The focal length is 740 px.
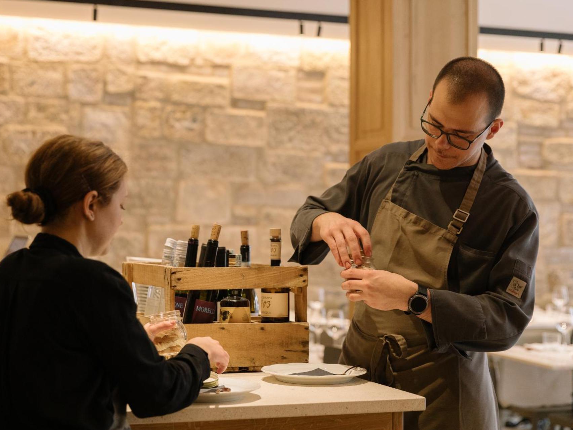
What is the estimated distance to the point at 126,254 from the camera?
6341mm

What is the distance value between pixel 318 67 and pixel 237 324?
498cm

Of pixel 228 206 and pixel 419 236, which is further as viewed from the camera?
pixel 228 206

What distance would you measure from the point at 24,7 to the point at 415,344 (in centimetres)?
503

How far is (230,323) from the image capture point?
2172 mm

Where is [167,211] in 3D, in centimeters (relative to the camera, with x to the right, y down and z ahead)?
(-104, -3, 646)

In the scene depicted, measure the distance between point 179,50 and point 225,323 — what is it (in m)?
4.77

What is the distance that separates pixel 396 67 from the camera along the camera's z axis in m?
4.39

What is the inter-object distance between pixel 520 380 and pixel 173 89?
369cm

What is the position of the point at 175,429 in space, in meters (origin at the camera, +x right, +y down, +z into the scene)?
(-0.26, 0.49, 1.71)

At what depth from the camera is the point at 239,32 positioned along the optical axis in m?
6.67

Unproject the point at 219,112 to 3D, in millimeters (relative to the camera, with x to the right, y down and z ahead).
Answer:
(-598, -906, 6580)

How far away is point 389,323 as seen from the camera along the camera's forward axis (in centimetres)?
214

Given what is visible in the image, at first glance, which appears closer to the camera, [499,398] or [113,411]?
[113,411]

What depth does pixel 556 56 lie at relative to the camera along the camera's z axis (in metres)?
7.47

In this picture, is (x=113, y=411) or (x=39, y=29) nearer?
(x=113, y=411)

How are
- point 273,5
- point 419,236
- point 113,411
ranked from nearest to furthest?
1. point 113,411
2. point 419,236
3. point 273,5

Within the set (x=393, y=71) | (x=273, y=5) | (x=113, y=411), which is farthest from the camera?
(x=273, y=5)

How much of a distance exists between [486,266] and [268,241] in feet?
15.3

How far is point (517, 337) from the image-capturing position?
79.3 inches

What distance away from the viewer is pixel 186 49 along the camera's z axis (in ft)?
21.4

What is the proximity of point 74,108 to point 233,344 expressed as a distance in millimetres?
4643

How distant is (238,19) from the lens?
6313 millimetres
